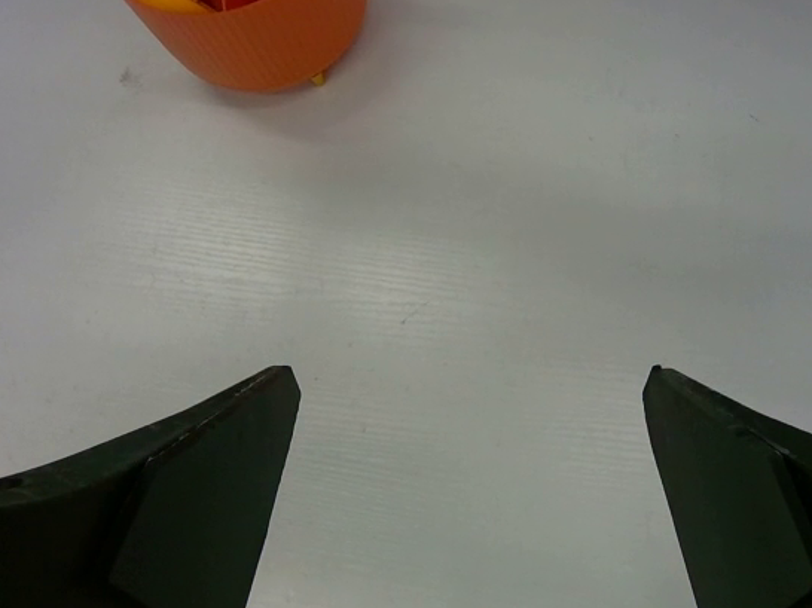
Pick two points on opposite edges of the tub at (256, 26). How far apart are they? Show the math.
Physical span ~ 13.3 cm
Edge pixels: (140, 18), (363, 18)
Apparent span = 363 - 140 = 223 px
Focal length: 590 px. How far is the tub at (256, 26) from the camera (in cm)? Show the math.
Distance = focal length * physical span / apparent span = 590 * 13.3 / 223 = 35.2 cm
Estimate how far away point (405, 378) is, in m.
0.352
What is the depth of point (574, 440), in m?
0.338
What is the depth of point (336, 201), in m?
0.384
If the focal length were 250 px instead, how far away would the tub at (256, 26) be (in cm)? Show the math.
Distance = focal length * physical span / apparent span = 250 * 13.3 / 223 = 14.9 cm
